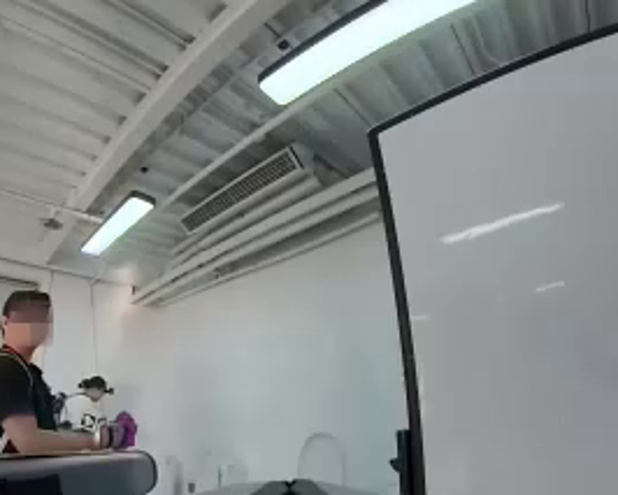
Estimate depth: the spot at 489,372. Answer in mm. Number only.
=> 453
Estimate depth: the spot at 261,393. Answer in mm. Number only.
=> 2863
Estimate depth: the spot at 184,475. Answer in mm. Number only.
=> 3134
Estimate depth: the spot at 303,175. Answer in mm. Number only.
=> 2348
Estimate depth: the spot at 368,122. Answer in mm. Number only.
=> 2255
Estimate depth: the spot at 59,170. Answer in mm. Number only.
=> 2341
